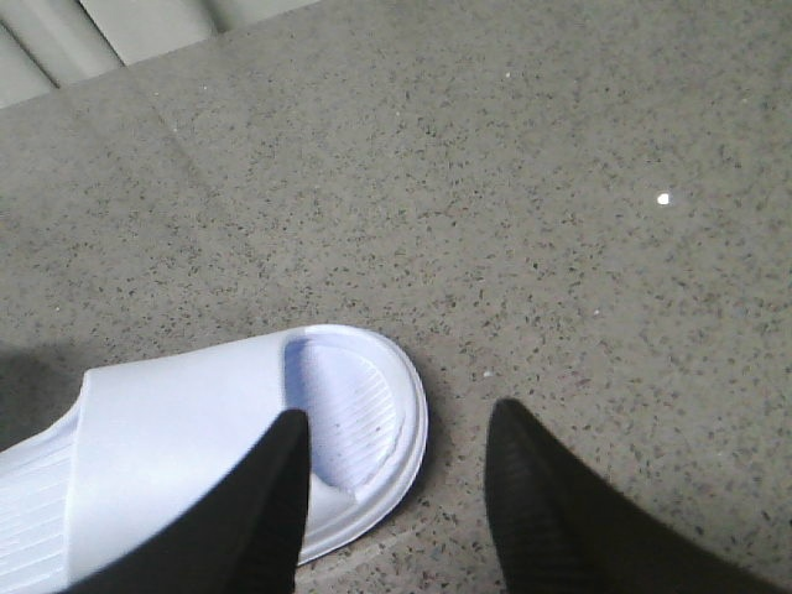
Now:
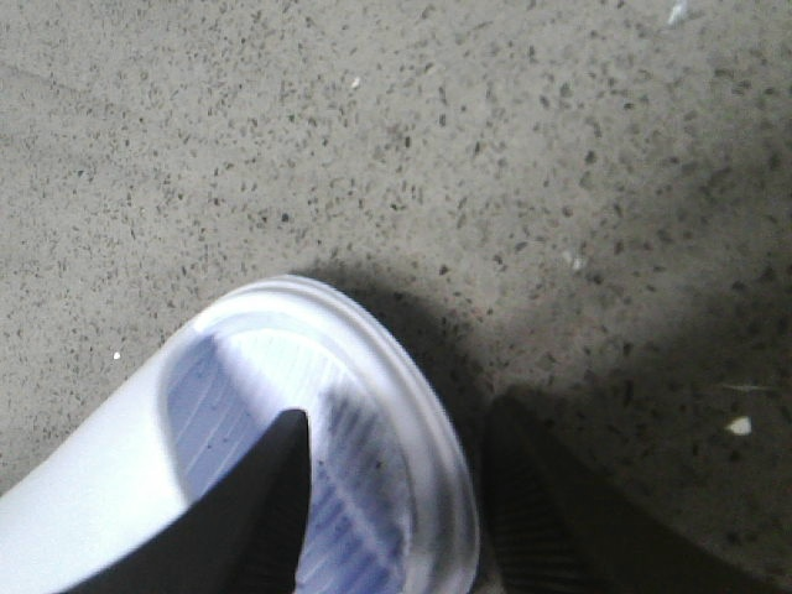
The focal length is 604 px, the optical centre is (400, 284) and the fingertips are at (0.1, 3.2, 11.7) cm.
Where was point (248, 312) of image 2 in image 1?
[338, 335]
